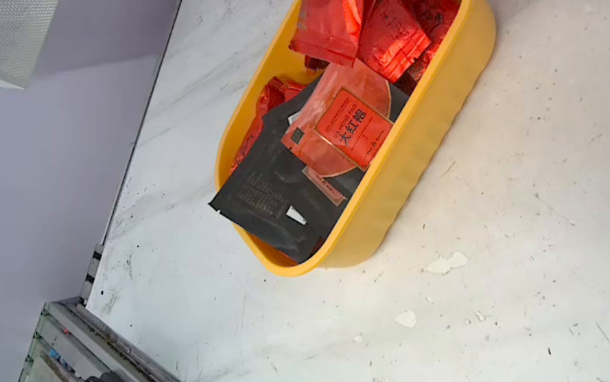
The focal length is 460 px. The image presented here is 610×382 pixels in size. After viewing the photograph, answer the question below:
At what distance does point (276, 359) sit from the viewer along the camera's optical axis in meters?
0.410

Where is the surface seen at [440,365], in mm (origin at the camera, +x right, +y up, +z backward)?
(90, -107, -296)

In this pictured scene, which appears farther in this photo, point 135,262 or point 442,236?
point 135,262

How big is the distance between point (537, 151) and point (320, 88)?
0.161 metres

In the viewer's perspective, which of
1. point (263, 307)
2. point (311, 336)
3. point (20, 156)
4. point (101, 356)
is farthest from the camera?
point (20, 156)

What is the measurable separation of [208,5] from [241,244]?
0.316 meters

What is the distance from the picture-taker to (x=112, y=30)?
0.732 m

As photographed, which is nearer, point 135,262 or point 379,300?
point 379,300

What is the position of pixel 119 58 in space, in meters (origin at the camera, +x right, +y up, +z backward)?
(-0.250, 0.178, -0.745)

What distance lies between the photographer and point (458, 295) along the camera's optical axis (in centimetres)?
29.5

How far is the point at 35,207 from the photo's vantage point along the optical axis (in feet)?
2.376

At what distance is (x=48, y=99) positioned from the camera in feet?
2.322

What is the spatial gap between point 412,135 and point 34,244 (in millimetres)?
613

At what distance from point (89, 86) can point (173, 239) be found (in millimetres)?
287

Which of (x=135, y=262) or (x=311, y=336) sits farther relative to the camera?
(x=135, y=262)

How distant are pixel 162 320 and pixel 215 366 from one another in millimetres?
106

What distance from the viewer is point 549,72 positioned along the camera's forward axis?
0.908 feet

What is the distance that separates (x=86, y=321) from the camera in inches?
26.83

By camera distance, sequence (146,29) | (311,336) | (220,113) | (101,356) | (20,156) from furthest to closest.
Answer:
(146,29) > (20,156) > (101,356) > (220,113) > (311,336)

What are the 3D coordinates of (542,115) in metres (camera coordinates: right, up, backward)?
(0.155, 0.047, -0.275)

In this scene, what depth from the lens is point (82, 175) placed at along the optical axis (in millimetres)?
747

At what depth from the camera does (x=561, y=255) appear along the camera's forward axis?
0.250 meters

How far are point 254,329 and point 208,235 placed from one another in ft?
0.399
